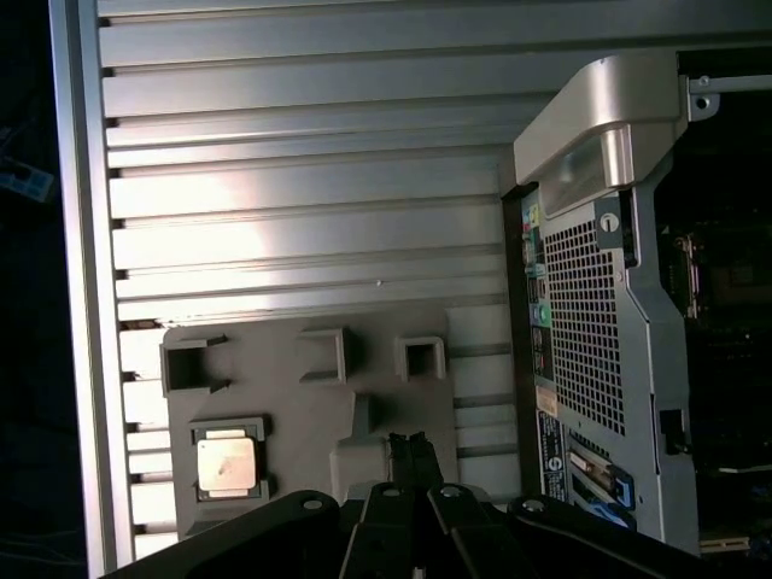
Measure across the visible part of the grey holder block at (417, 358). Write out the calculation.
Physical size ≈ 3.3 cm
Endpoints: (396, 360), (444, 357)
Size in the image = √((444 - 396)² + (360 - 357)²) = 48 px
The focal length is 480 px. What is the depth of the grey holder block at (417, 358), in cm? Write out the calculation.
Depth = focal length × physical size / size in the image = 480 × 3.3 / 48 = 33.0 cm
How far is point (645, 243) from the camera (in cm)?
22.4
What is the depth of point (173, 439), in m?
0.37
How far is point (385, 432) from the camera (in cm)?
36.9
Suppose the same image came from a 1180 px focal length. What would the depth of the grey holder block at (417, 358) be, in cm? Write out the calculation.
Depth = focal length × physical size / size in the image = 1180 × 3.3 / 48 = 81.1 cm
